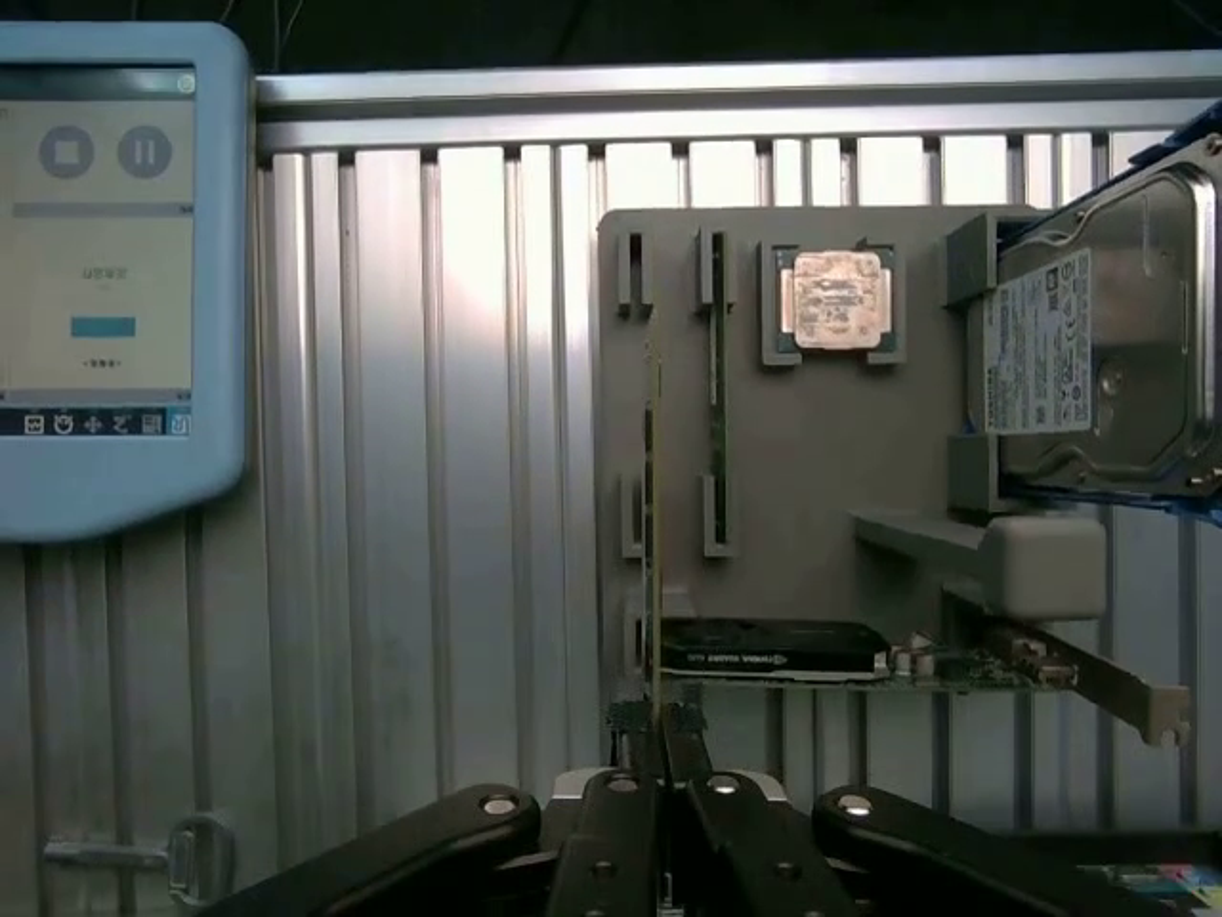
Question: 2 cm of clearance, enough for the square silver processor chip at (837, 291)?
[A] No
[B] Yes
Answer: A

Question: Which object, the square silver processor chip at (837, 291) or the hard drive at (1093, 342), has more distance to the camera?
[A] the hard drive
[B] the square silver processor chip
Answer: B

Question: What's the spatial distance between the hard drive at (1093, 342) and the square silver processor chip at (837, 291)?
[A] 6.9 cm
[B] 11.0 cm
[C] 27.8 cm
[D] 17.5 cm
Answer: B

